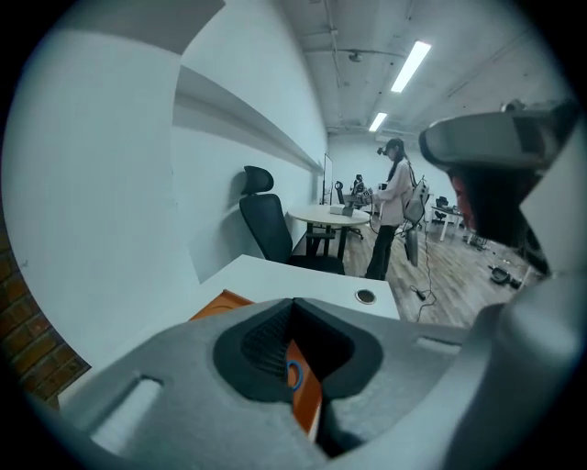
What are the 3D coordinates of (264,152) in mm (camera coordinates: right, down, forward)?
(-228, -659, 1025)

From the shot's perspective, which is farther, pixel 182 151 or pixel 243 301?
pixel 182 151

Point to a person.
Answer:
(394, 215)

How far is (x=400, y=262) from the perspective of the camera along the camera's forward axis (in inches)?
70.52

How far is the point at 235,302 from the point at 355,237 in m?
2.842

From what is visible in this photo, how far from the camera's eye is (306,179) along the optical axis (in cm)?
249.5

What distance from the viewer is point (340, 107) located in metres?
2.636

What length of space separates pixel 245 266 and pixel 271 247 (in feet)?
1.158

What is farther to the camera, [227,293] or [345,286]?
[345,286]

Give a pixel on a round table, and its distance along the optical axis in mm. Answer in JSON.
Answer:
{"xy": [334, 217], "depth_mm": 1357}

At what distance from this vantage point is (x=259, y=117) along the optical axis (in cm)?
68.0

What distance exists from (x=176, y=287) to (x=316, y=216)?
1.275 metres

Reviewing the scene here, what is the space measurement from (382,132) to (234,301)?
5477 mm

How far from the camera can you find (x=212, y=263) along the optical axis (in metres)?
0.680

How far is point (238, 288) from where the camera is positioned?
0.407 m

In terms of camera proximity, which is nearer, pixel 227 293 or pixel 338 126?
pixel 227 293

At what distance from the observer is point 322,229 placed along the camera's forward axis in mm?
2919

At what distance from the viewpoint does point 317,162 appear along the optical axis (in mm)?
2519

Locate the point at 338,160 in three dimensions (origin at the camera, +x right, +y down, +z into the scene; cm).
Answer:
(145.3, -230.8, 393.6)
